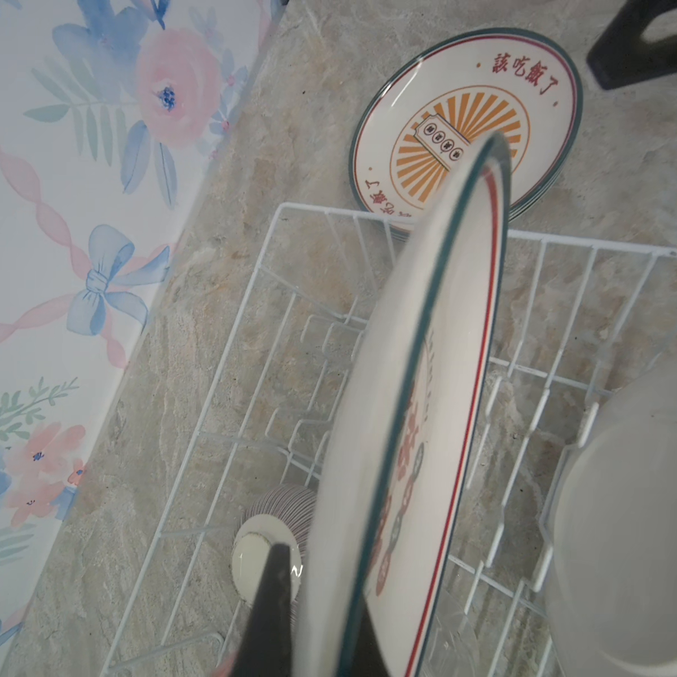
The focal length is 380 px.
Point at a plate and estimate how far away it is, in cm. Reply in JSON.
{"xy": [492, 80], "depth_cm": 36.3}
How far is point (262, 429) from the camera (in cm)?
42.5
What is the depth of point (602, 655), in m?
0.18
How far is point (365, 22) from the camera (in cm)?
48.3
